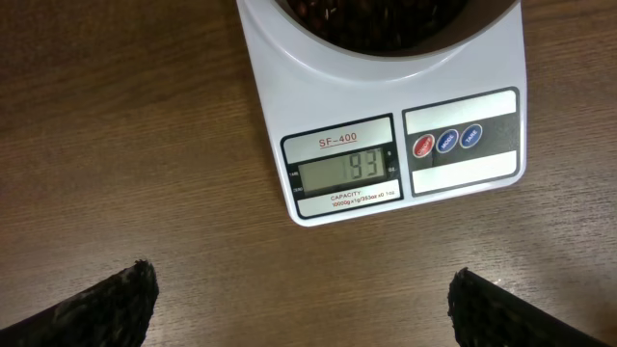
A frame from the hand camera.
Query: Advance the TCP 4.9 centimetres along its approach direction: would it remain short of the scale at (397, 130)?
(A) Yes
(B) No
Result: (A) Yes
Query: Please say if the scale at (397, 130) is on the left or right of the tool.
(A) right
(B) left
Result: (A) right
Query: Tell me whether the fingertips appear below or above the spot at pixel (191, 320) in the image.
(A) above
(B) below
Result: (A) above
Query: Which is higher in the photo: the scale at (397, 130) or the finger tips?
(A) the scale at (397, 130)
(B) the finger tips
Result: (A) the scale at (397, 130)
